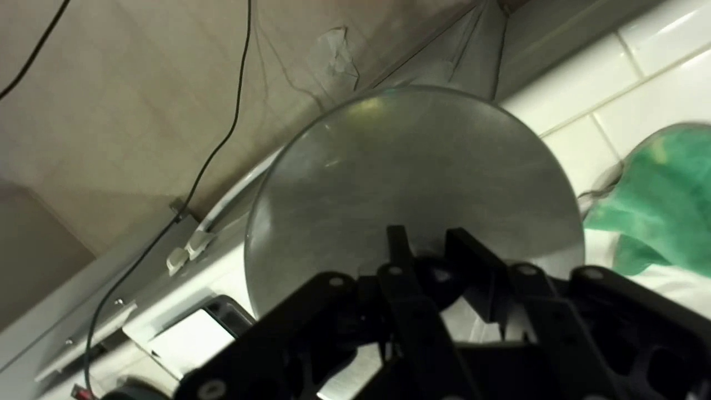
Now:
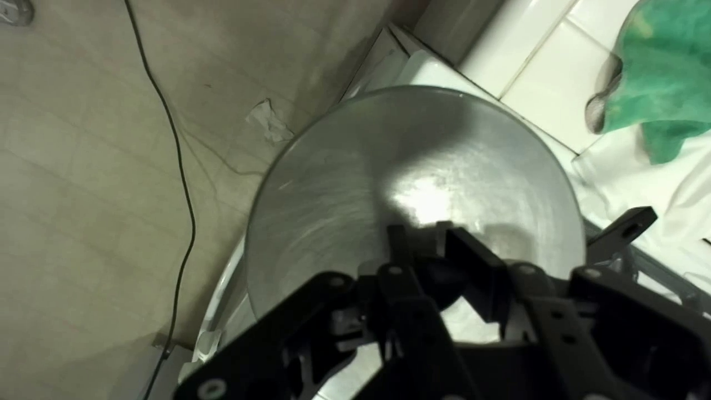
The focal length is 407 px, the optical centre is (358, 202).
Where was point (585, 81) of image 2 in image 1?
[587, 174]
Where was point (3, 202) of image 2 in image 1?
[83, 29]
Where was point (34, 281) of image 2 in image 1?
[90, 109]
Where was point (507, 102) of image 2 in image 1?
hidden
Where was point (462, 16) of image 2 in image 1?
[528, 50]
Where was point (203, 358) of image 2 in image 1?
[190, 249]
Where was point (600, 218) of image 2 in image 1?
hidden
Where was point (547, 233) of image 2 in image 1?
hidden
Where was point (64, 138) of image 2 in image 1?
out of view
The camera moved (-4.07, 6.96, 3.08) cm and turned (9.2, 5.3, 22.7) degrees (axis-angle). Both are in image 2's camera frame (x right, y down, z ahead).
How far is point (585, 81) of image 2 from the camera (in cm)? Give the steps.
Match in image 1: (587, 174)
Lens distortion: small
Corrected for the turn = (587, 174) rotated by (-9.2, -5.3, -22.7) degrees = (524, 163)
Parallax in y = 163 - 81 = 82 px
Pixels from centre = 163 - 202 = -39 px
Depth = (focal length * move down - pixels from centre * move ahead) / parallax = (407 * 6.96 - (-39) * 3.08) / 82 = (2832.72 - (-120.12)) / 82 = 2952.84 / 82 = 36.0 cm
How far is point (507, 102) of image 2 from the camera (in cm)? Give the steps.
Match in image 1: hidden, so can't triangulate
Depth ≈ 36.9 cm
